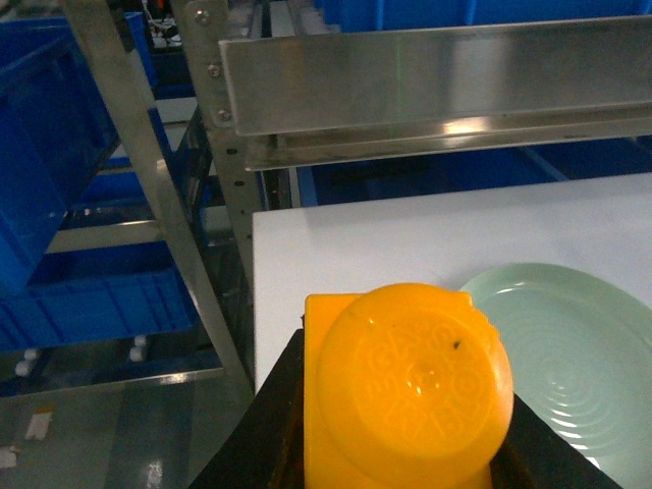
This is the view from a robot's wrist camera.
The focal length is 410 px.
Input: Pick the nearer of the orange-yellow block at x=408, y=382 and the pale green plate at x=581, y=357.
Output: The orange-yellow block sits closer.
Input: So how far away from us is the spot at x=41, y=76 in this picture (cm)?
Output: 49.9cm.
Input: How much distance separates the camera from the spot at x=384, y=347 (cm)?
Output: Approximately 6.4cm.
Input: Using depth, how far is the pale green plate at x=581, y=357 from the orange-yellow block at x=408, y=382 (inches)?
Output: Somewhere around 12.2in.
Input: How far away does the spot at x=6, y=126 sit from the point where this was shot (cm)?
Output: 42.5cm from the camera.
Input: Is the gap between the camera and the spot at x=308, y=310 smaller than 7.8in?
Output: Yes.
